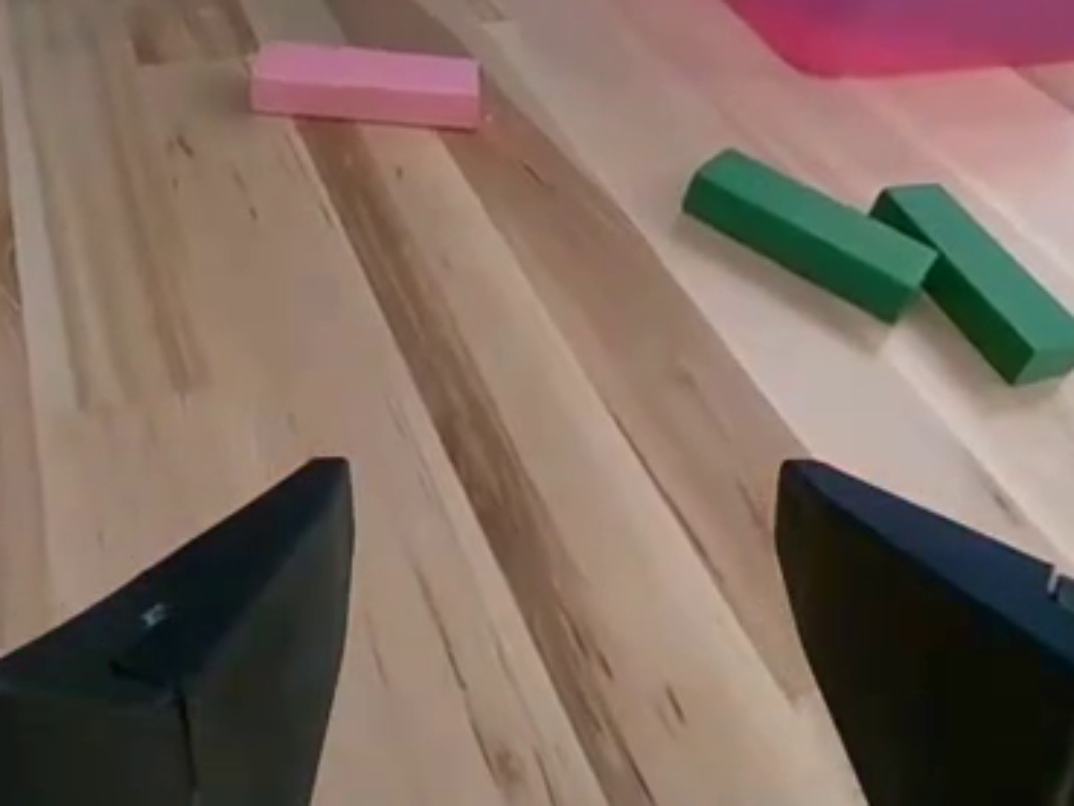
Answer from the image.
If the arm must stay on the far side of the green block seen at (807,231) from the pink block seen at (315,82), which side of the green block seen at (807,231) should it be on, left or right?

right

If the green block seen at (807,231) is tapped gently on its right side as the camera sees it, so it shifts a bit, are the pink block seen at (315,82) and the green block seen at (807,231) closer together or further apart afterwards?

closer together

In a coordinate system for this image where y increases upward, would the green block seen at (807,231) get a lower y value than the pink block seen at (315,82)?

yes

